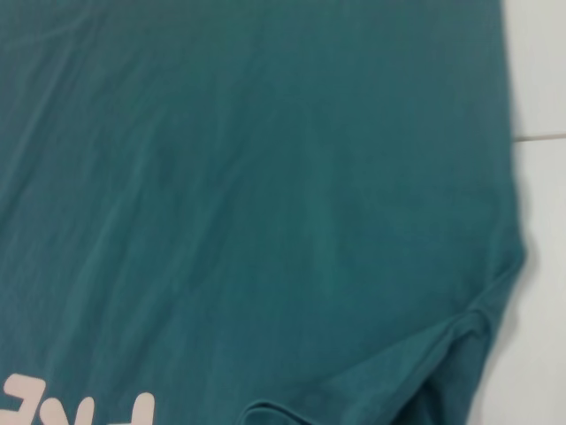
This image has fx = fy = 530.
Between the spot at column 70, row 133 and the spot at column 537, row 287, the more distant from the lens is the spot at column 70, row 133.
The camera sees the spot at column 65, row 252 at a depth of 352 mm.
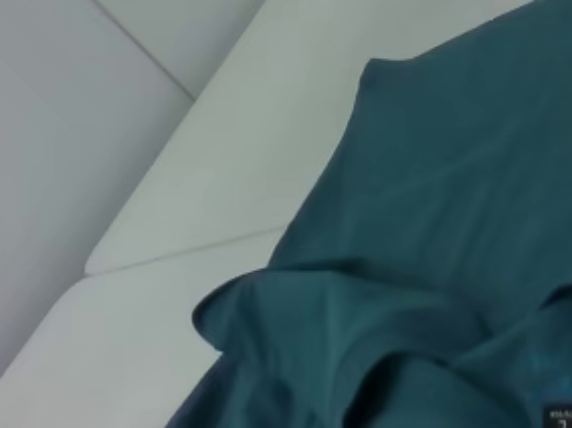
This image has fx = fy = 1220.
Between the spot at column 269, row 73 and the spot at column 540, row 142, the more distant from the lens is the spot at column 269, row 73.
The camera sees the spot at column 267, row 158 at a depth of 869 mm.
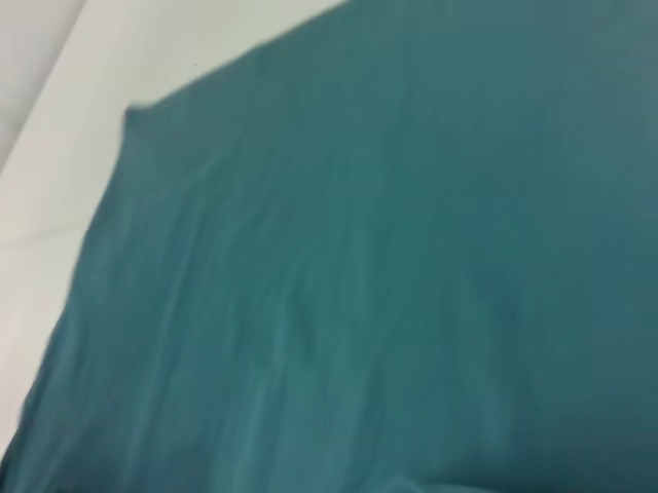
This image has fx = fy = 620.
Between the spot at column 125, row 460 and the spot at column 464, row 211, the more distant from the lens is the spot at column 125, row 460.
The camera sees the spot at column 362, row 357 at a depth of 346 mm.
